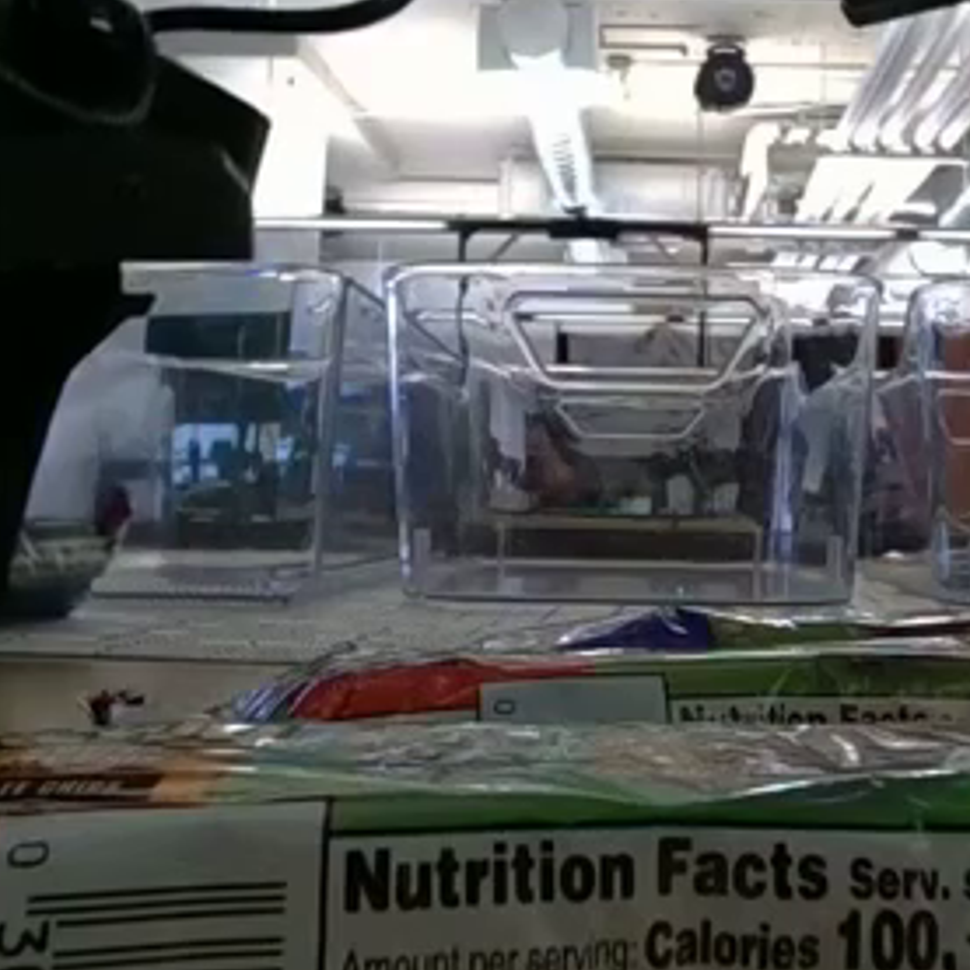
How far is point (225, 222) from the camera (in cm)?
20.9
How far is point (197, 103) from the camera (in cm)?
27.8
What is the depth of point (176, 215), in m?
0.201
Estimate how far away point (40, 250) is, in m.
0.182
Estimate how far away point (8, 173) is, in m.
0.177
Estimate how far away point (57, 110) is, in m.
0.187
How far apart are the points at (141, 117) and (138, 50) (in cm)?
8.1
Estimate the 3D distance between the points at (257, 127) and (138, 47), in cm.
3.4
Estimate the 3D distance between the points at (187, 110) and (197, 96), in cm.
0.5
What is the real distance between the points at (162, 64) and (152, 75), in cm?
0.4
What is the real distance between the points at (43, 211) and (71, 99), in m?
0.081
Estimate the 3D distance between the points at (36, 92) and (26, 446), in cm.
7.7
